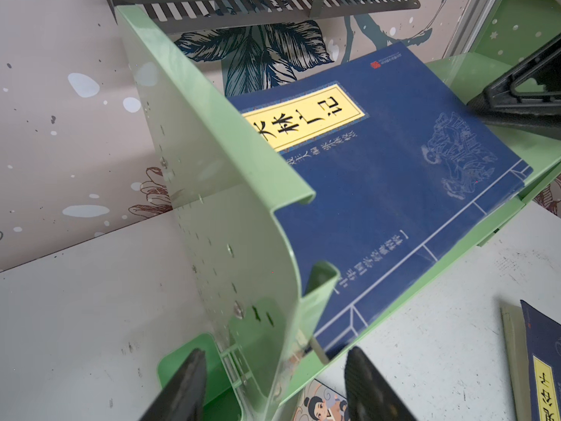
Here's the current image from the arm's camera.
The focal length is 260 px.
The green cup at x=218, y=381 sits 31.8 centimeters from the camera.
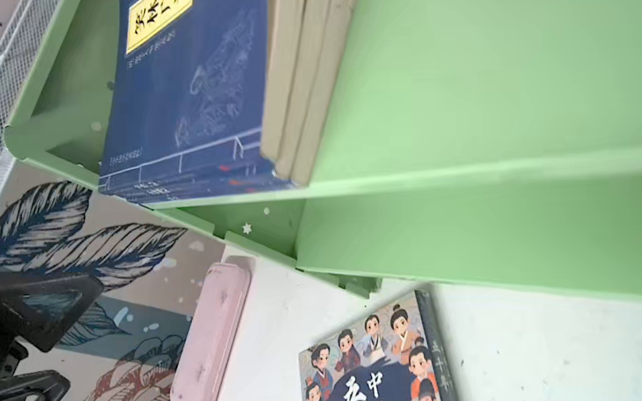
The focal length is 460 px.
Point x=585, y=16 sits 13.4 centimeters from the camera.
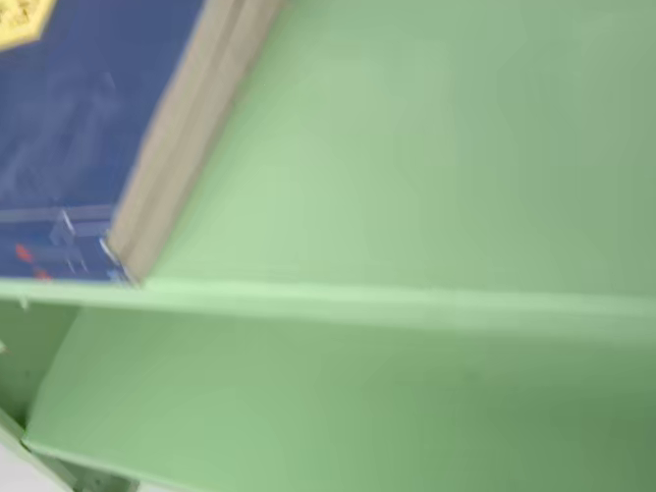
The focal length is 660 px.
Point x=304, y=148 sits 19.7 centimeters from the camera.
